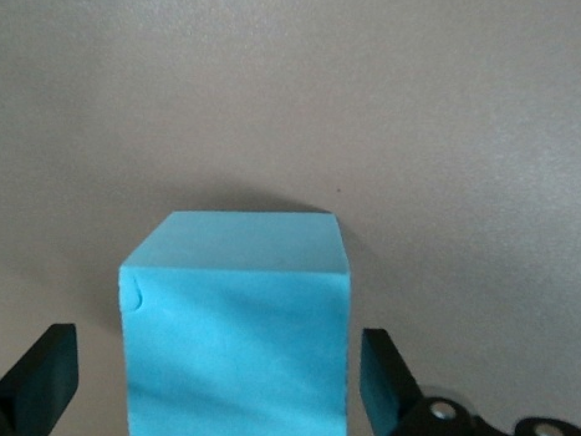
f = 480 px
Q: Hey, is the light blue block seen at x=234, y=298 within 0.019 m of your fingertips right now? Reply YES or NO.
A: NO
